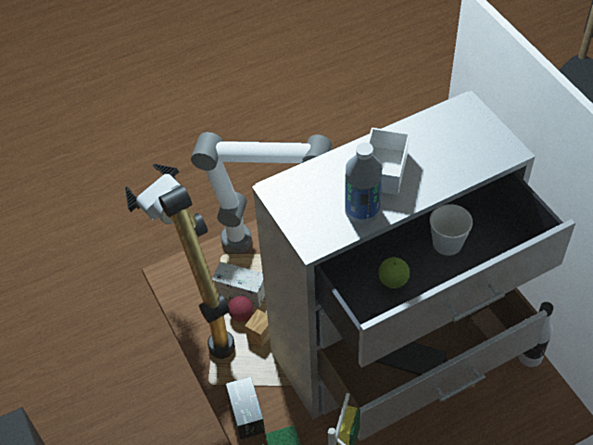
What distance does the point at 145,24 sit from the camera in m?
4.227

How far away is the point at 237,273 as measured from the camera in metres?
2.382

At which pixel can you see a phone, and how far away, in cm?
(414,358), 208.7 cm

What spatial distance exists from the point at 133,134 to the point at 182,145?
22.0 centimetres

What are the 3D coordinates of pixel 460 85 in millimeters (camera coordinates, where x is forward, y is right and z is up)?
(2539, 457, 380)

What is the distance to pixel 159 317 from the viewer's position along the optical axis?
3254 millimetres

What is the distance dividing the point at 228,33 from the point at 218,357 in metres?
2.217

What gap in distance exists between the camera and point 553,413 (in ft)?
7.208

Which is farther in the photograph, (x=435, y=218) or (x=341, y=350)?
(x=341, y=350)

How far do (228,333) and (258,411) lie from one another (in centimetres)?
25.2

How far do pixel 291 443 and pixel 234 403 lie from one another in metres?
0.162

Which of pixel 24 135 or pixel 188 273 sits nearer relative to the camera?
pixel 188 273

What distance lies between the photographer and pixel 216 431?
2981 mm

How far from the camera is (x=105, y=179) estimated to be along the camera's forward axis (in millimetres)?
3659

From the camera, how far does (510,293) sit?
6.882 ft

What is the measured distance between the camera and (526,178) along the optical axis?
1879 mm

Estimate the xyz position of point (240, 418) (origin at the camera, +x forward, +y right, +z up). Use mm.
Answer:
(2136, -131, -458)
